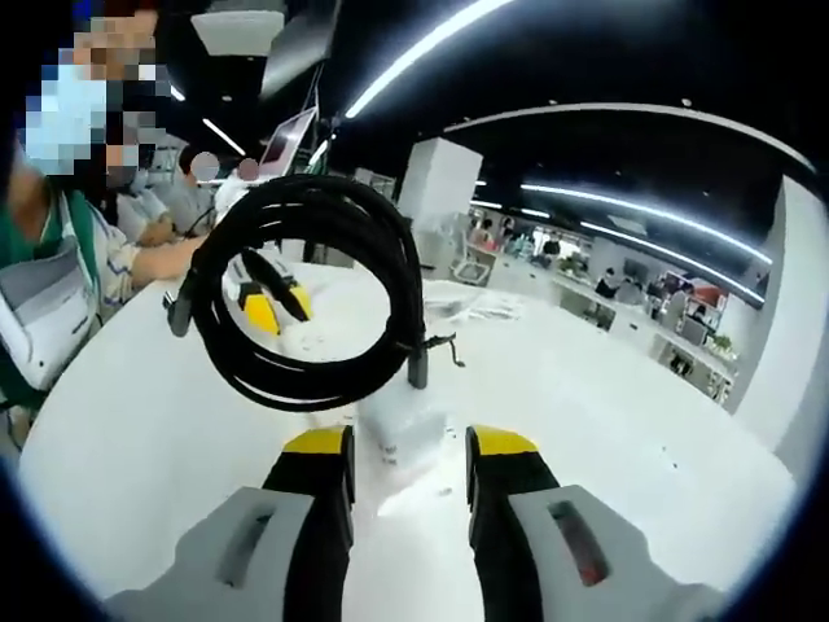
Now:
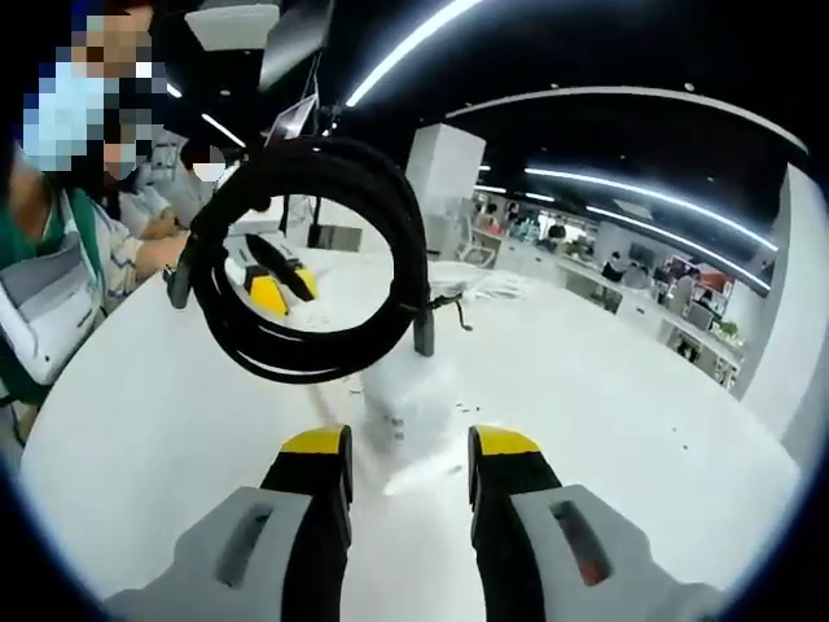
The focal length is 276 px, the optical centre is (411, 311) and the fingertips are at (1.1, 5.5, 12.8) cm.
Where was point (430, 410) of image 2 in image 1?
[421, 438]
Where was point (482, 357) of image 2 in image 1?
[476, 377]
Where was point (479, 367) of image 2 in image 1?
[472, 390]
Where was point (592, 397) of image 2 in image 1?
[582, 418]
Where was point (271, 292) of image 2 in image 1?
[265, 310]
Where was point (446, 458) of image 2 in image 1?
[437, 481]
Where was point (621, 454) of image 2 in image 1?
[610, 472]
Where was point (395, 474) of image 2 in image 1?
[388, 498]
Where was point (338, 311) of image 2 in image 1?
[333, 331]
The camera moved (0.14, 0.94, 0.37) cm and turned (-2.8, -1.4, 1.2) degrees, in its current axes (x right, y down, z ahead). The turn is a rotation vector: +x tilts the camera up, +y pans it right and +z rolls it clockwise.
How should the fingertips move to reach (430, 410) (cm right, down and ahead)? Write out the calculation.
Same point in image 1: (421, 438)
Lens distortion: too large to triangulate
Depth ~ 12.8 cm
Right of the camera ~ 0.9 cm
Down from the camera ~ 4.9 cm
Offset = (right, down, depth) - fingertips = (0.9, 4.9, 12.8) - (1.1, 5.5, 12.8) = (-0.2, -0.6, 0.0) cm
Would closing now pinch that exact spot? yes
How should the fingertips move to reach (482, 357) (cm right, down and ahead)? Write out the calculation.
Same point in image 1: (476, 377)
Lens distortion: small
With the camera's turn undone = (476, 377) rotated by (2.8, 1.4, -1.2) degrees = (484, 362)
Disparity in y = 362 - 357 = 5 px, too small to triangulate
Depth ~ 30.1 cm
Right of the camera ~ 8.0 cm
Down from the camera ~ 5.2 cm
Offset = (right, down, depth) - fingertips = (8.0, 5.2, 30.1) - (1.1, 5.5, 12.8) = (6.9, -0.3, 17.3) cm
Would closing now pinch that exact spot? no
